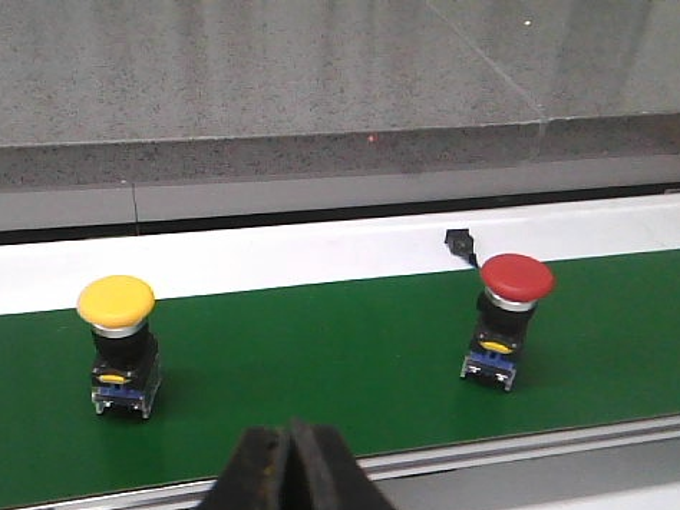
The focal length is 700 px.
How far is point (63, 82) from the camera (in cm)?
66.0
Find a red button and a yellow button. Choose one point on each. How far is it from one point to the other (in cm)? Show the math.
Red button: pixel (518, 278), depth ≈ 37.9 cm
Yellow button: pixel (116, 301), depth ≈ 35.1 cm
Offset across the image ≈ 20.9 cm
Depth offset = 37.9 - 35.1 = 2.8 cm
Distance = √(offset across the image² + depth offset²) = √(20.9² + 2.8²) = 21.1 cm
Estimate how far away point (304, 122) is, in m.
0.613
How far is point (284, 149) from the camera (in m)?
0.607
